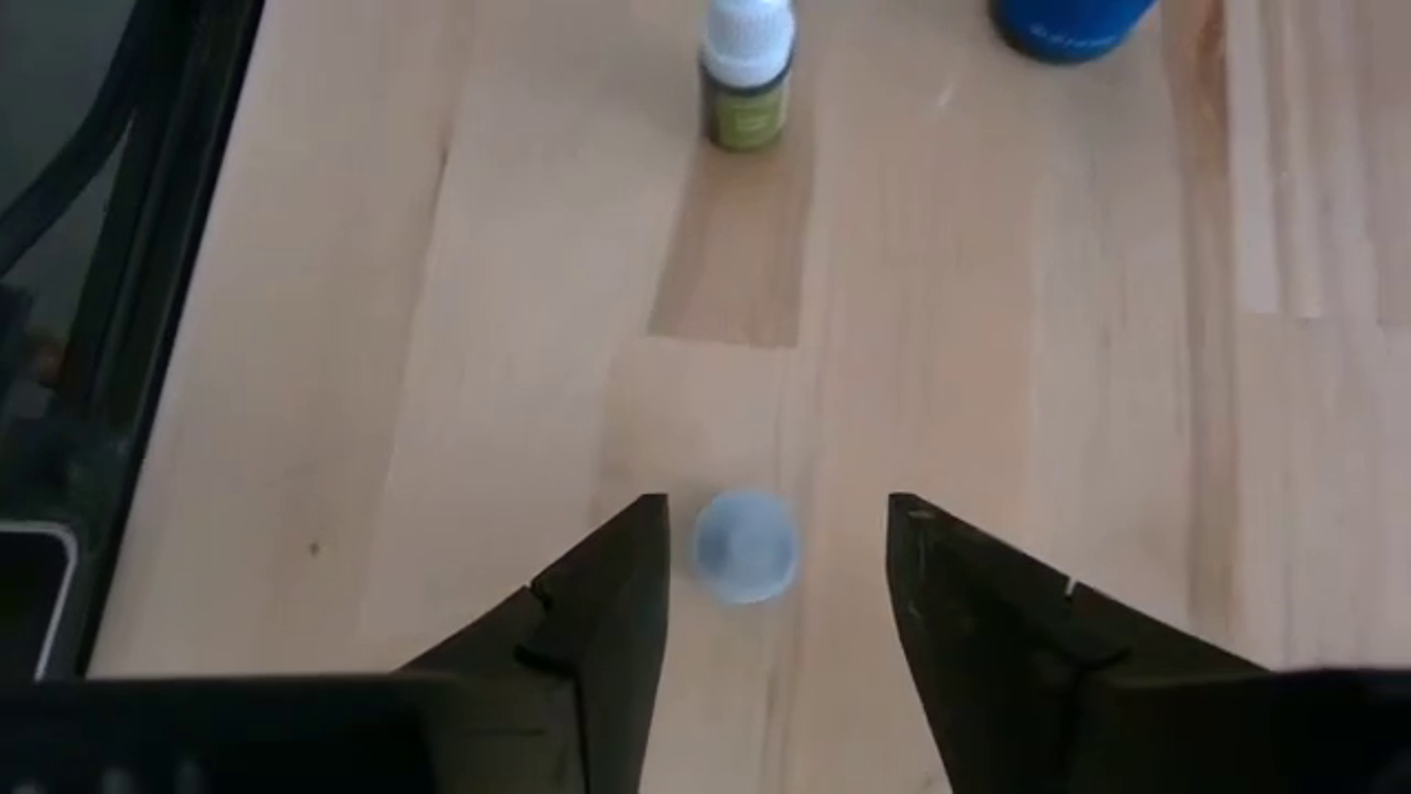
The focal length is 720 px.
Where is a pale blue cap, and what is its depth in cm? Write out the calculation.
Position in the image: (741, 548)
Opposite edges: (747, 490), (747, 603)
Span in the image = 603 - 490 = 113 px
True span ≈ 2.1 cm
Distance from the camera = focal length * true span / span in the image = 720 * 2.1 / 113 = 13.4 cm
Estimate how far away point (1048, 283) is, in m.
0.156
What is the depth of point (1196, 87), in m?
0.165
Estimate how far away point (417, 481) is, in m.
0.147
